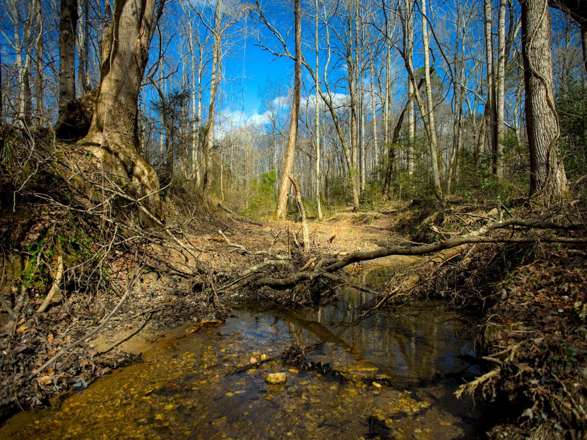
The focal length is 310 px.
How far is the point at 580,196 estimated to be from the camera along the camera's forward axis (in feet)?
13.8

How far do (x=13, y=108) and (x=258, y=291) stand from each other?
18.0 feet

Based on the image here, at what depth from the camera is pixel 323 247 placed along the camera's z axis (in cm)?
893

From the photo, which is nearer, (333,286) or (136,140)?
(333,286)

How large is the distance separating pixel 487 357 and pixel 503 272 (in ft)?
8.73

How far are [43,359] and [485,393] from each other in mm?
4348

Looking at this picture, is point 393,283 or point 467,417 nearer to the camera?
point 467,417

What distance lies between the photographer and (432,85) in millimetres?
22742

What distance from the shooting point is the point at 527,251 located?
4.42 meters

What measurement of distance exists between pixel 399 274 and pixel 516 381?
9.59 ft

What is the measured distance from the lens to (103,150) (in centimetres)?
664

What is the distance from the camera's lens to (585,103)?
9609 mm

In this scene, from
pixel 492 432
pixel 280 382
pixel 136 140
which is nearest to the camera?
pixel 492 432

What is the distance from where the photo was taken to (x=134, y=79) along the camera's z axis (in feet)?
24.3

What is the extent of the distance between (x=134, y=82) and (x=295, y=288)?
6.23 meters

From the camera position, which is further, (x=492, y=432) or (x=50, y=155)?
(x=50, y=155)

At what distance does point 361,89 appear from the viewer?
24657mm

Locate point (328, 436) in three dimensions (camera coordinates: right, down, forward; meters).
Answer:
(0.29, 1.81, 2.55)

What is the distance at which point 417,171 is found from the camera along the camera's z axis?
1600 centimetres

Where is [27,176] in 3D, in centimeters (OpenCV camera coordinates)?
(-380, -62, 442)

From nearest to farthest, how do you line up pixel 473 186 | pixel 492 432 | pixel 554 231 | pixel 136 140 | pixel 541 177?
1. pixel 492 432
2. pixel 554 231
3. pixel 541 177
4. pixel 136 140
5. pixel 473 186

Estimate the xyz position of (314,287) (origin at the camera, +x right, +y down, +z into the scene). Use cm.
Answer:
(42, 132, 592)

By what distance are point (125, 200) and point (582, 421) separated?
6.94 m
